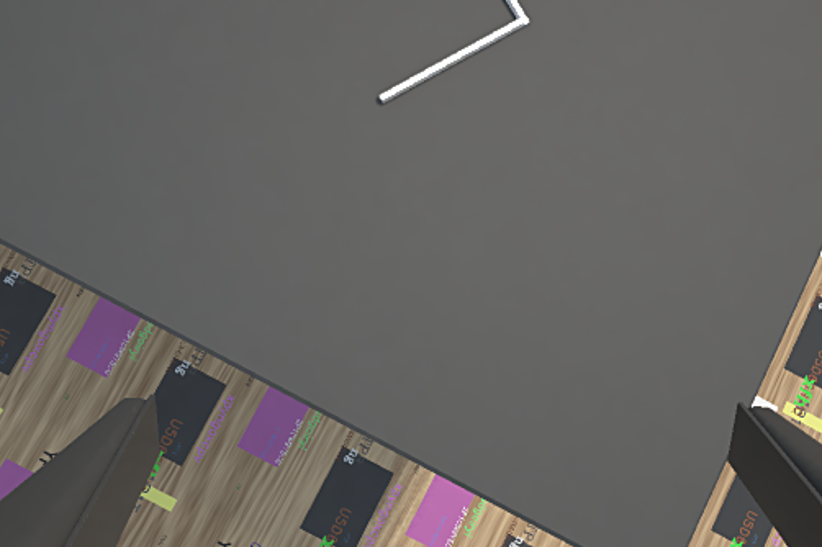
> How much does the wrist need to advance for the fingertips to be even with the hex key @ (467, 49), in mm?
273
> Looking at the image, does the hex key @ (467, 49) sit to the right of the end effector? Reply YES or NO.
YES
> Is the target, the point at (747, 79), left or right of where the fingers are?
right
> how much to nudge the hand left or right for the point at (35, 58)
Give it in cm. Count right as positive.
-15.5
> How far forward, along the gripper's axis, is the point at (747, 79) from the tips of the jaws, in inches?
11.2
